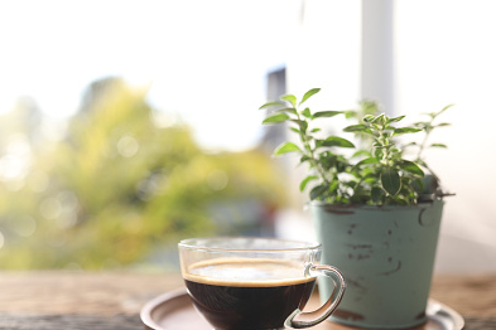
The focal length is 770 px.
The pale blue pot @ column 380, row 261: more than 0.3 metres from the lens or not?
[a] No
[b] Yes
b
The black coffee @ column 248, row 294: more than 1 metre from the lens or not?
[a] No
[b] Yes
a
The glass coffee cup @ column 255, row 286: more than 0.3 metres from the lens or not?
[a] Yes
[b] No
a
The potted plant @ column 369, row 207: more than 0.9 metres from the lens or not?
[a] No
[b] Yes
a
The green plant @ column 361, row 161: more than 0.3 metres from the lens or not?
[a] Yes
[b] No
a
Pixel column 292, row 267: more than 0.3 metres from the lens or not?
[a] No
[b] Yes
b
